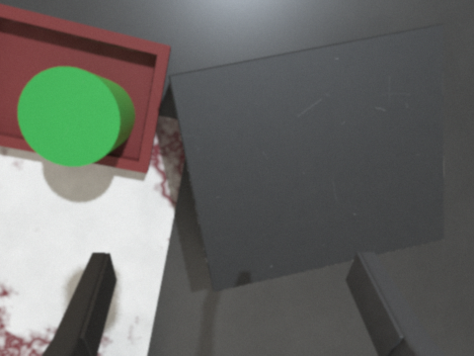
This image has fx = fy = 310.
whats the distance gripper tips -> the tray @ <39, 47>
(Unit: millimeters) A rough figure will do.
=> About 187 millimeters.
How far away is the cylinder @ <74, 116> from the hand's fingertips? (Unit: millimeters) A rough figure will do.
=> About 105 millimeters.
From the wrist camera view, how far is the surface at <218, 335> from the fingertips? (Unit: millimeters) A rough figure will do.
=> About 191 millimeters.
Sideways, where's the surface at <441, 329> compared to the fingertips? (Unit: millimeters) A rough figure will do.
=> 209 millimeters right.
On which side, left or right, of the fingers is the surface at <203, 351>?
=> Left.
